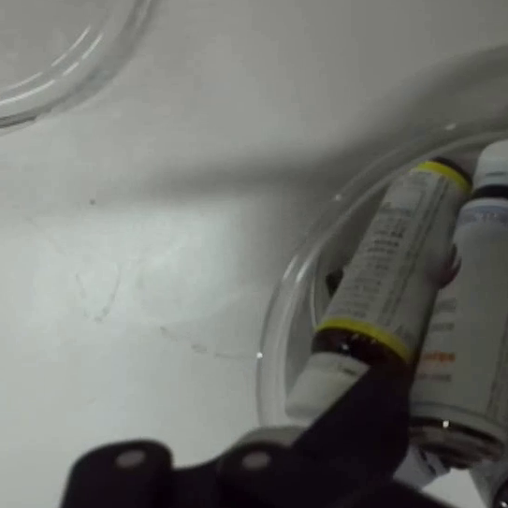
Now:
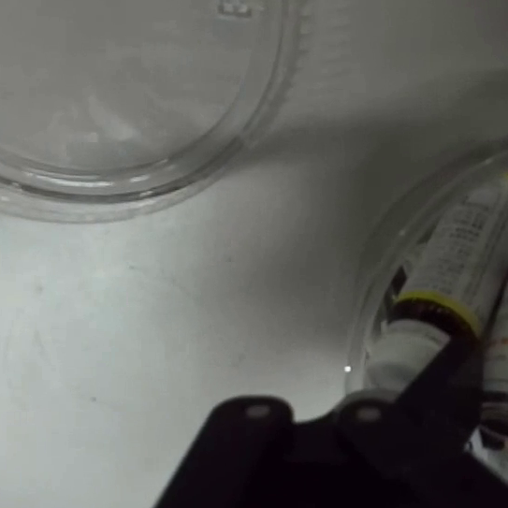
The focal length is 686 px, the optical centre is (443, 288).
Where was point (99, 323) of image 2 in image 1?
out of view
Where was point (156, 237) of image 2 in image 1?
[10, 172]
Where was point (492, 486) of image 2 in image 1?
on the gripper
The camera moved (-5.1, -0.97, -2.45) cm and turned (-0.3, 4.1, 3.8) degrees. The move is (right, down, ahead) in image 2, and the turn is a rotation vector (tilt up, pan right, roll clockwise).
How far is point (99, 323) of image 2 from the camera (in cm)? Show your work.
Match in image 1: out of view, so can't triangulate
Estimated depth ≈ 21.3 cm
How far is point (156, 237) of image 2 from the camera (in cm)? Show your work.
Match in image 1: (10, 172)
Lens distortion: small
Corrected for the turn = (10, 172) rotated by (0.3, -4.1, -3.8) degrees = (-70, 194)
Shift in x = -70 - 156 = -226 px
Pixels from centre = -70 - 443 = -513 px
Depth = (focal length * move right - pixels from centre * move ahead) / shift = (686 * (-5.1) - (-513) * (-2.45)) / (-226) = (-3498.6 - 1256.85) / (-226) = -4755.45 / (-226) = 21.0 cm
